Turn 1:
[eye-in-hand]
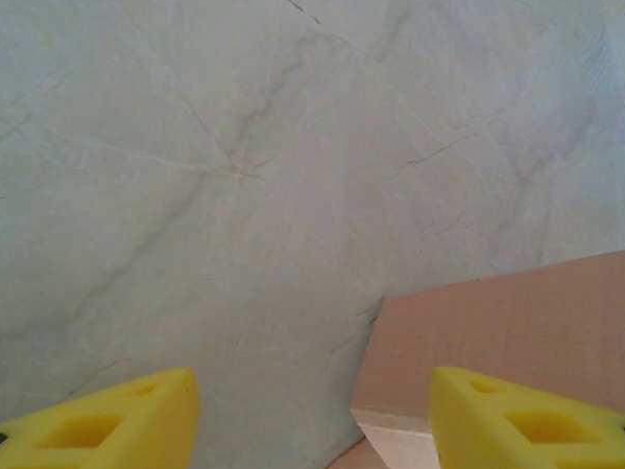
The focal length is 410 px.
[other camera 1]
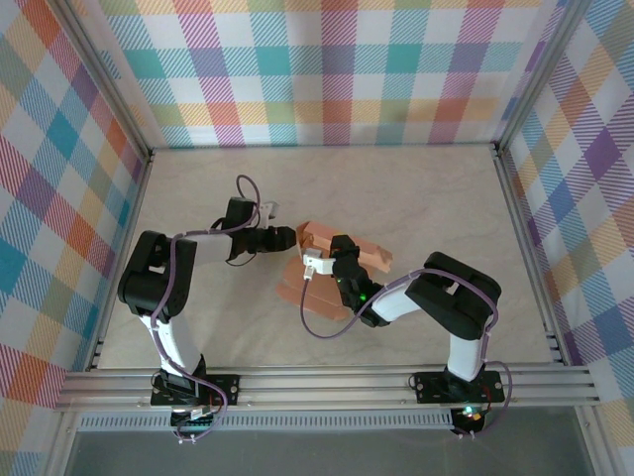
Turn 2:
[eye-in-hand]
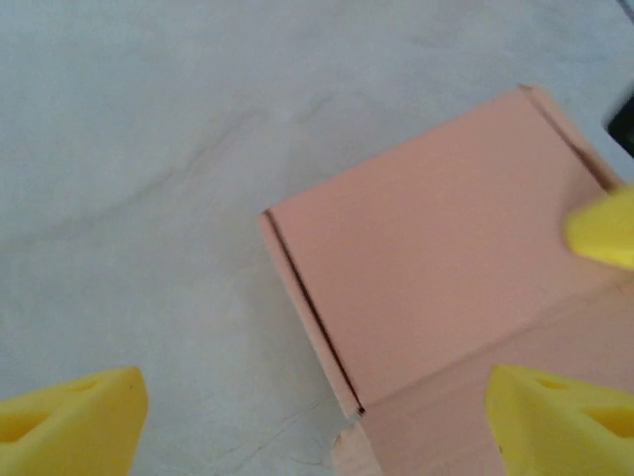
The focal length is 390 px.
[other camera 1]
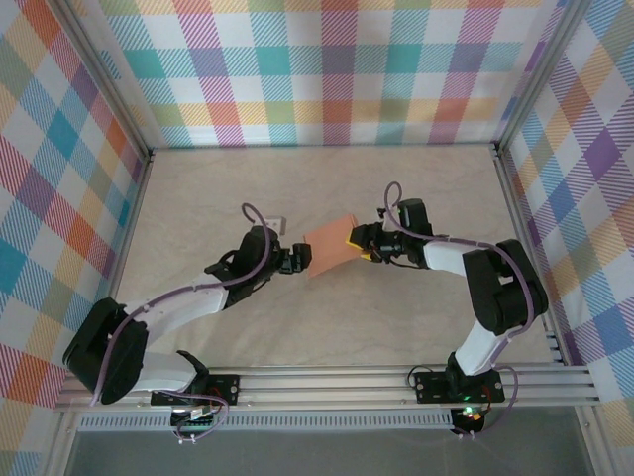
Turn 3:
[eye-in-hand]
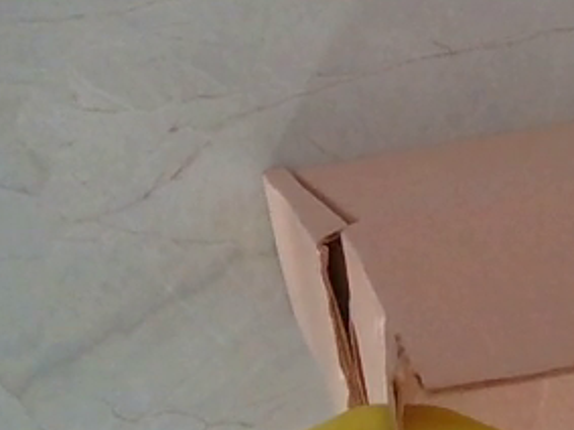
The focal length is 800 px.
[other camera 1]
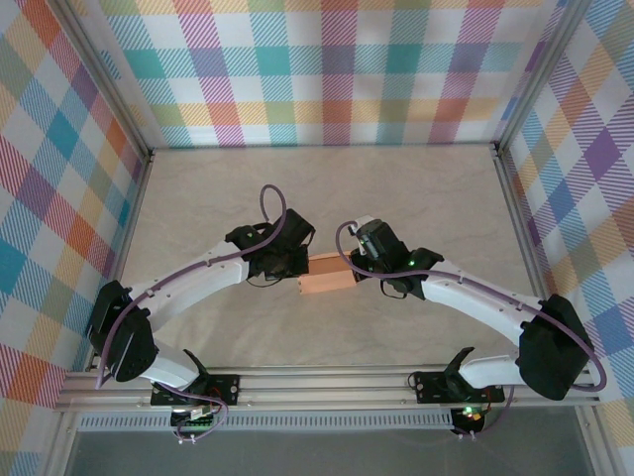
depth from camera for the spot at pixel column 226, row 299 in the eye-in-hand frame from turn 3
That's 21.6 cm.
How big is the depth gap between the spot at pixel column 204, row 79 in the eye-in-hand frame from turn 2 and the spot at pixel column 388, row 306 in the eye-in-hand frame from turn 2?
It's 9.3 cm farther away.
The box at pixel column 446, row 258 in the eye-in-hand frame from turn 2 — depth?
I'd say 17.1 cm.
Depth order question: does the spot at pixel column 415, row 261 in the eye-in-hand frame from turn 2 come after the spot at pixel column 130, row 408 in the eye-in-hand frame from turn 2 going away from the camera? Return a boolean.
True
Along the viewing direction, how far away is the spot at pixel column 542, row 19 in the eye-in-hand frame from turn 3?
About 21.2 cm from the camera.
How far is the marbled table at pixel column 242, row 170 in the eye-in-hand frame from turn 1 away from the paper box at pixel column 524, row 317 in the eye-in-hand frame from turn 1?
Around 8.7 cm, point to point.
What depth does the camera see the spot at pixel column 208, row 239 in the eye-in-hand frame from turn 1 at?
Looks like 11.3 cm.
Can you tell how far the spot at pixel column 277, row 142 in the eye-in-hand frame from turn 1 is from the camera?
Looks like 13.1 cm.
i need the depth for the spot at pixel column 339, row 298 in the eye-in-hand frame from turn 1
13.8 cm, roughly.
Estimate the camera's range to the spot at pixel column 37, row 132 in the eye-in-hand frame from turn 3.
I'd say 20.5 cm.
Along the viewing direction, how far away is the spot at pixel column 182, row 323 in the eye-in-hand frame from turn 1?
Looks like 10.6 cm.
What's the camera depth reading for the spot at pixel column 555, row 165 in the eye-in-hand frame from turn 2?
Maybe 17.9 cm.
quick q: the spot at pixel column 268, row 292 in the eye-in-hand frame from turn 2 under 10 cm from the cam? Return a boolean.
False
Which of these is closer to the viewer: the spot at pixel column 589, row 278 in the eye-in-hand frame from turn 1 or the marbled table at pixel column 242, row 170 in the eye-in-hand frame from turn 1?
The spot at pixel column 589, row 278 in the eye-in-hand frame from turn 1 is in front.
